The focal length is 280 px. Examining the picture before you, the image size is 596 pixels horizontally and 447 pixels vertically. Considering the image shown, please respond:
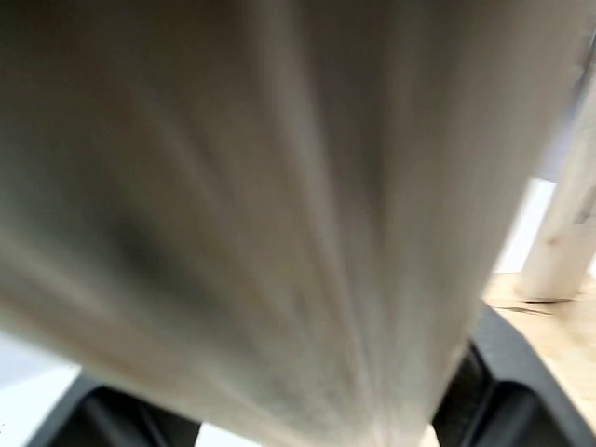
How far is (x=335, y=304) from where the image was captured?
67 millimetres

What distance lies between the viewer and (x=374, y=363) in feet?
0.22

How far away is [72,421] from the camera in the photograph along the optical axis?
0.06m

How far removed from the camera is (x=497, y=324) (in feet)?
0.21

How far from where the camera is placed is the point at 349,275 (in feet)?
0.25

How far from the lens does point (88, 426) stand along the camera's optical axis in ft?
0.19

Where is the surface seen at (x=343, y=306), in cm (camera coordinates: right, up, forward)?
(0.8, -1.6, 6.6)

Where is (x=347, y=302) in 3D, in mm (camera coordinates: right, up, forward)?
(9, -15, 67)

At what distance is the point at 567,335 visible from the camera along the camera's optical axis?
202 mm

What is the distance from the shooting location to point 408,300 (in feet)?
0.25

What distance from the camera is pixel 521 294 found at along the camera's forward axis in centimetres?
23.6

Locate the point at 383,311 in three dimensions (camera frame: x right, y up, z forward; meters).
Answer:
(0.018, -0.018, 0.067)
